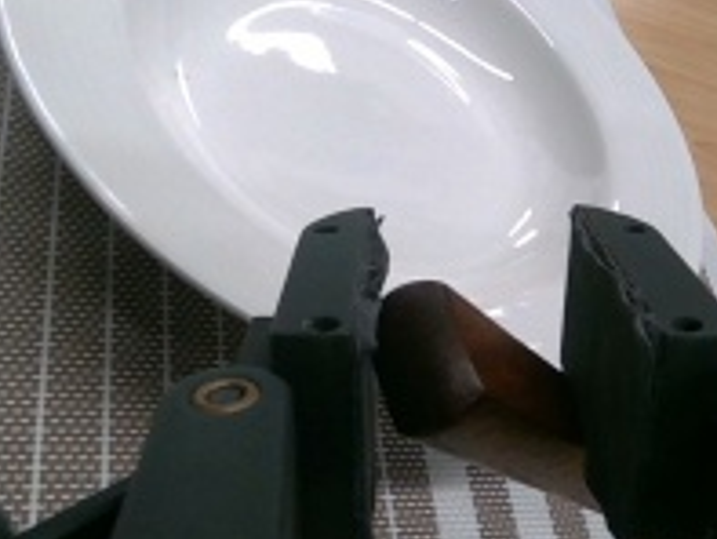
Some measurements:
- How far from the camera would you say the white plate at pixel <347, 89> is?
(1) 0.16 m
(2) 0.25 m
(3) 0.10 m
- (2) 0.25 m
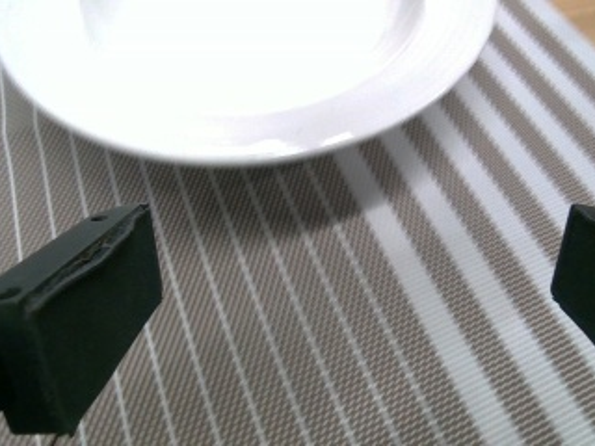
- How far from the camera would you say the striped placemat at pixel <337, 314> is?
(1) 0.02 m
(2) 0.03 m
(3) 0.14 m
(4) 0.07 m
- (3) 0.14 m
